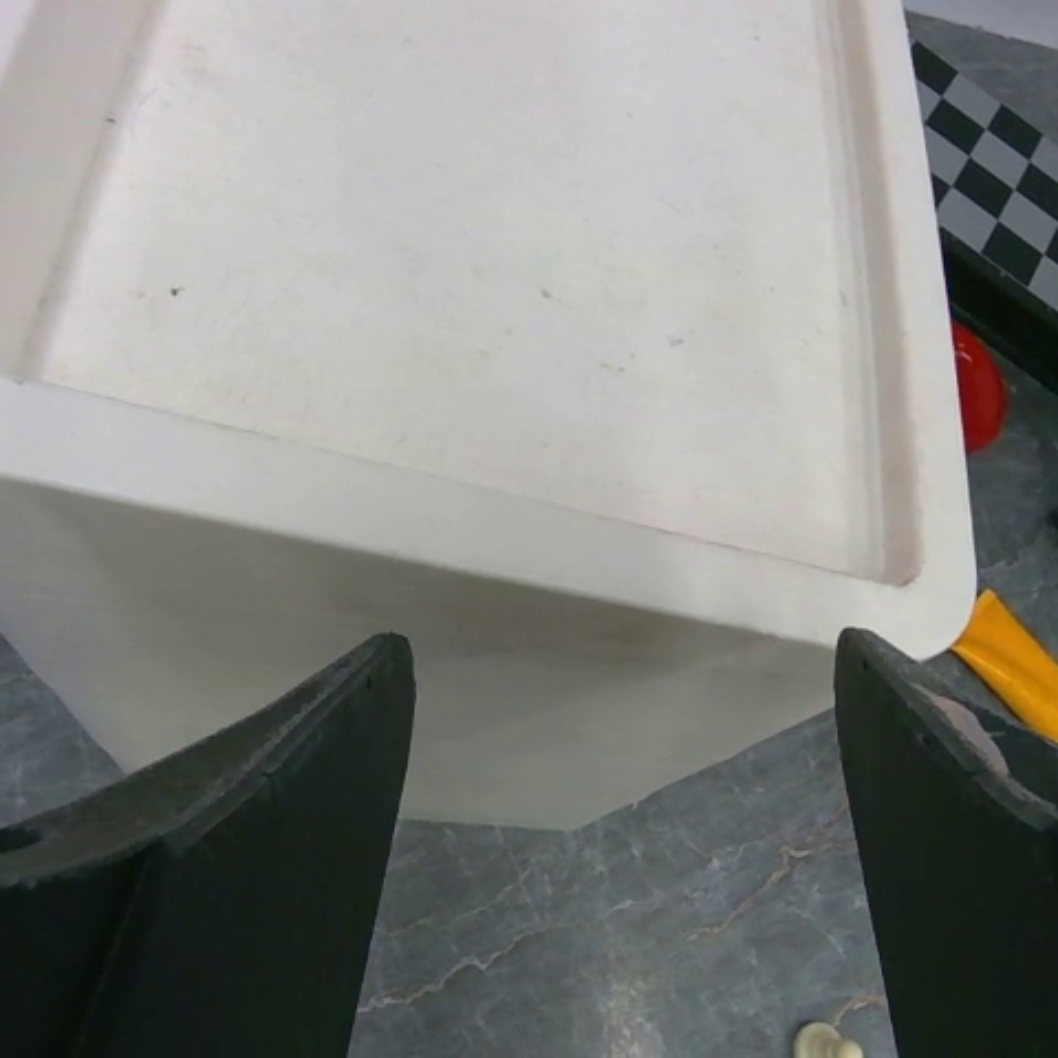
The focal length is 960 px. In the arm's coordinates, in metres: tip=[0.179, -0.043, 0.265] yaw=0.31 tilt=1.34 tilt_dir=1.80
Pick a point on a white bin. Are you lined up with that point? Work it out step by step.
White bin: pixel (340, 320)
Going straight down, the gripper lands at: (429, 853)
Gap right in the picture: about -0.050 m
Gap up in the picture: about 0.066 m
Picture right, in the arm's axes = (cos(yaw), sin(yaw)) = (cos(0.31), sin(0.31)) = (0.952, 0.305)
Picture up, in the arm's axes = (-sin(yaw), cos(yaw)) = (-0.305, 0.952)
Move = gap right * picture right + gap up * picture up = -0.050 * (0.952, 0.305) + 0.066 * (-0.305, 0.952) = (-0.068, 0.048) m
Target = tip + move = (0.179, -0.043) + (-0.068, 0.048) = (0.111, 0.005) m
Distance to move = sqrt((-0.068)^2 + 0.048^2) = 0.083 m
Lined up (within 0.02 m)? 0.083 >= 0.02, so no
